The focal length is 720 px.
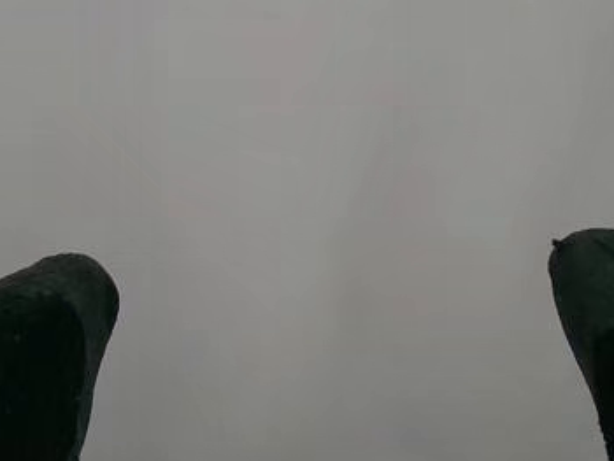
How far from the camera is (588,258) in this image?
9.1 cm

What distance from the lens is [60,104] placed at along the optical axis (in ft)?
2.555

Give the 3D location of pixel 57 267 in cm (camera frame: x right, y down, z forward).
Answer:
(-3.2, 0.5, 9.1)

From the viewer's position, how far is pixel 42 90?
788 millimetres

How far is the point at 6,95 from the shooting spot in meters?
0.820

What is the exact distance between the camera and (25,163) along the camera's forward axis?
0.811m

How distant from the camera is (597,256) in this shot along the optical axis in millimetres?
89

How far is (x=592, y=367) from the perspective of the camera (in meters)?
0.088

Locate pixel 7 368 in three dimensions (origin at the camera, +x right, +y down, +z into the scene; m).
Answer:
(-0.029, 0.013, 0.070)

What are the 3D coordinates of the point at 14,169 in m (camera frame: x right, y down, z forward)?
(-0.338, -0.071, 0.820)

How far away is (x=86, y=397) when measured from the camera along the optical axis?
0.088m

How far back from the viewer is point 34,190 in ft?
2.647
